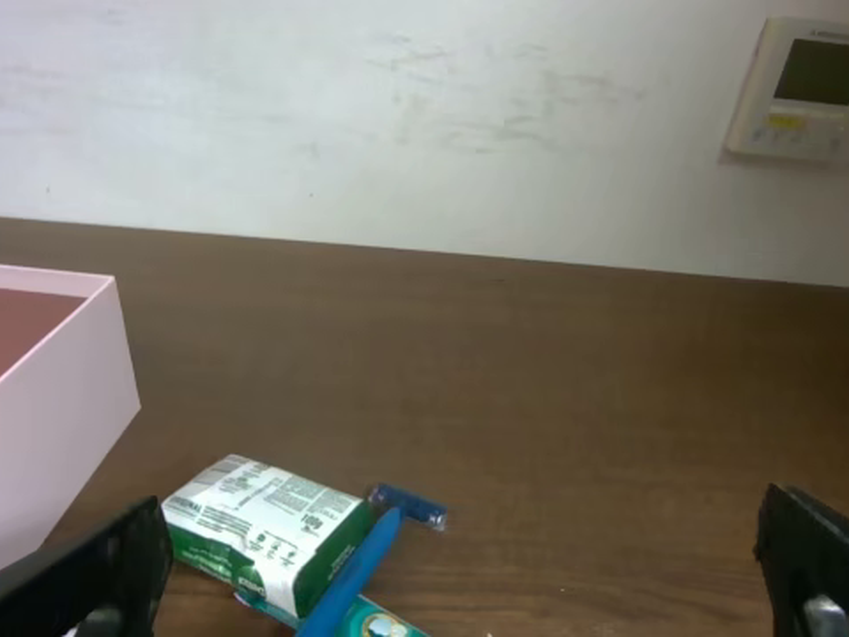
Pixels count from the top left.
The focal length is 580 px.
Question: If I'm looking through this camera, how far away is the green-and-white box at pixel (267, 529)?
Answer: 0.248 m

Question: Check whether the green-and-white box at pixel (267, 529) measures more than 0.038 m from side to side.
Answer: yes

